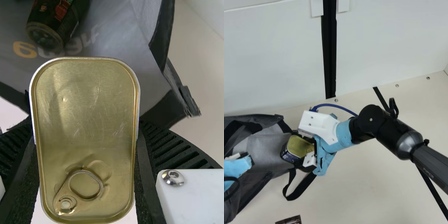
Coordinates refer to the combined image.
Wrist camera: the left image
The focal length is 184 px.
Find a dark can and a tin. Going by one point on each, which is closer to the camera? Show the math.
Dark can: pixel (53, 26), depth: about 26.4 cm
Tin: pixel (86, 131), depth: about 9.6 cm
Depths: 9.6 < 26.4
Closer: tin
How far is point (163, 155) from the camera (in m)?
0.083
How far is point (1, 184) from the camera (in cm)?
6.4
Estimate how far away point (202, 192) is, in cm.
5.8
